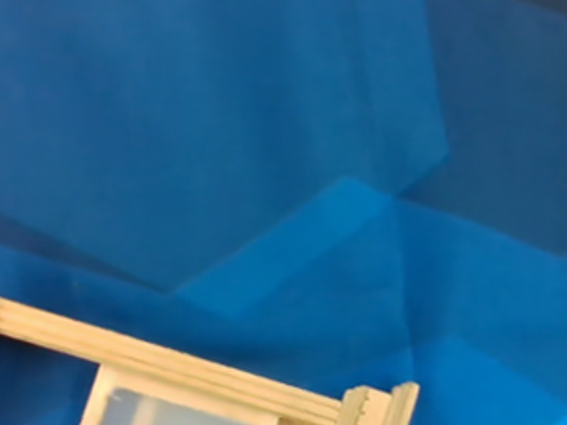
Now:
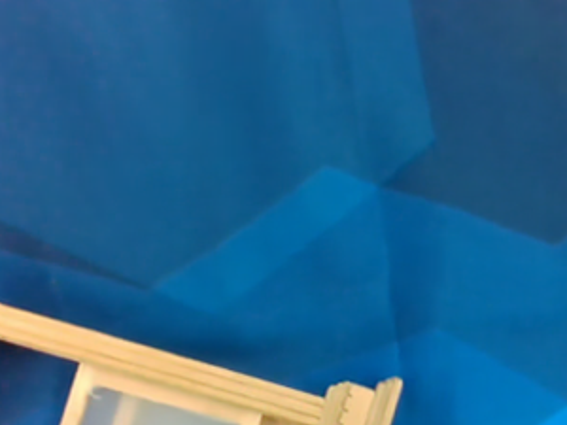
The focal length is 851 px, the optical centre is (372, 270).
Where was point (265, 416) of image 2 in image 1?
[282, 418]
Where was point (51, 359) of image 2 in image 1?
[73, 360]
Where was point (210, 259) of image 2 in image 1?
[230, 265]
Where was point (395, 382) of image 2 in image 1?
[412, 387]
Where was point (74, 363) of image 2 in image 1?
[95, 364]
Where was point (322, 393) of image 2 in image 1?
[339, 397]
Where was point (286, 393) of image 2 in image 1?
[304, 396]
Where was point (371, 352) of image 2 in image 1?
[384, 357]
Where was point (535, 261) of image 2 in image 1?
[544, 273]
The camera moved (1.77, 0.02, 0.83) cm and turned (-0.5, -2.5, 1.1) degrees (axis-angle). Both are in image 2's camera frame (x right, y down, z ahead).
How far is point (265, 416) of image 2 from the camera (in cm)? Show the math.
Match in image 1: (282, 418)
Lens distortion: small
With the camera's turn undone = (282, 418) rotated by (0.5, 2.5, -1.1) degrees = (322, 411)
Disparity in x = 322 - 265 = 57 px
Pixels from centre = 322 - 372 = -50 px
Depth = (focal length * move right - pixels from centre * move ahead) / disparity = (851 * 1.77 - (-50) * 0.83) / 57 = (1506.27 - (-41.5)) / 57 = 1547.77 / 57 = 27.2 cm
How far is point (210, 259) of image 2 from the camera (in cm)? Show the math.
Match in image 1: (230, 265)
Lens distortion: small
With the camera's turn undone = (230, 265) rotated by (0.5, 2.5, -1.1) degrees = (268, 260)
Disparity in x = 268 - 210 = 58 px
Pixels from centre = 268 - 372 = -104 px
Depth = (focal length * move right - pixels from centre * move ahead) / disparity = (851 * 1.77 - (-104) * 0.83) / 58 = (1506.27 - (-86.32)) / 58 = 1592.59 / 58 = 27.5 cm
